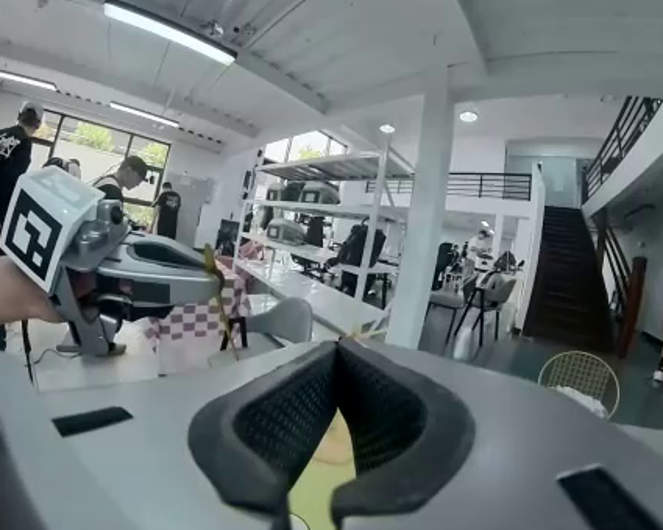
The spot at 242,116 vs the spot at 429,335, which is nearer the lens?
spot at 429,335
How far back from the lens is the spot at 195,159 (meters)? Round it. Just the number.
4.6
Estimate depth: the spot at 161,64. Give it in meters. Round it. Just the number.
1.9
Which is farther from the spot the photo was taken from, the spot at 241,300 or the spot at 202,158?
spot at 202,158
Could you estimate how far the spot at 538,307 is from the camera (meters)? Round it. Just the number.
2.6
